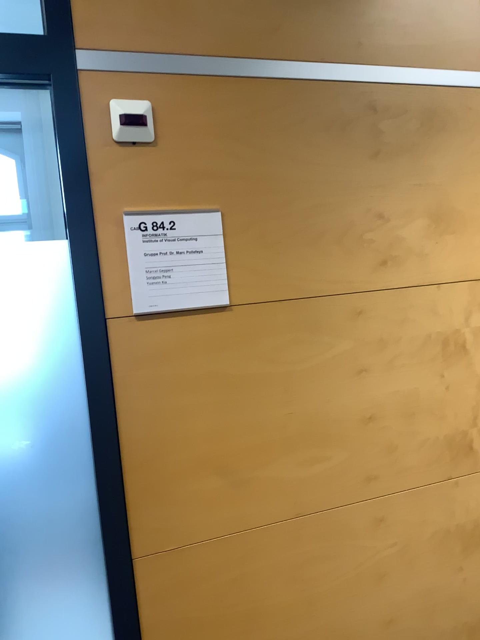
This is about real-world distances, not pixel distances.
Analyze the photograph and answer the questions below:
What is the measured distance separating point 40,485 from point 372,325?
2.71 ft

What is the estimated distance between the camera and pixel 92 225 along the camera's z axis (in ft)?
3.52

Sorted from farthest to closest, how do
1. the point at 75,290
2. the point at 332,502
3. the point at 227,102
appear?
the point at 332,502 → the point at 227,102 → the point at 75,290

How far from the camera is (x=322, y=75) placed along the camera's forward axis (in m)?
1.25

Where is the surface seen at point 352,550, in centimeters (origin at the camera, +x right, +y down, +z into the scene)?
(27, 57, 127)

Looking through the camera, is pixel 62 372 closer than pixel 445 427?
Yes

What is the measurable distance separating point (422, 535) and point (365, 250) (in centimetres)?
73

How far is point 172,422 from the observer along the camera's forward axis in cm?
113

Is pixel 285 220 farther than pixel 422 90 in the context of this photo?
No

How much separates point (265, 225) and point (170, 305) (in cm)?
28

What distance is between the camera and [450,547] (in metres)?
1.37

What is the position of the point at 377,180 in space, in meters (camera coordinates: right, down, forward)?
(0.34, -0.33, 1.30)

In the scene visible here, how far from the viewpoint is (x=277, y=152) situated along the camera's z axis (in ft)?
3.98

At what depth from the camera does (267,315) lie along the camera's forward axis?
1206 mm

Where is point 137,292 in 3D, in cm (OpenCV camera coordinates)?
(-21, -4, 110)

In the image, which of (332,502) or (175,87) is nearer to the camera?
(175,87)

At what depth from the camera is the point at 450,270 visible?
137cm

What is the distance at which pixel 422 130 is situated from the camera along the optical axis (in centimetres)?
135

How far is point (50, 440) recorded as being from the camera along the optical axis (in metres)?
1.08

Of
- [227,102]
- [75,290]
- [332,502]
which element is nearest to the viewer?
[75,290]

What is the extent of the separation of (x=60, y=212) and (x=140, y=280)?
8.2 inches

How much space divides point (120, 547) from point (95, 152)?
802 mm

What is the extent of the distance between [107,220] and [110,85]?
0.91 feet
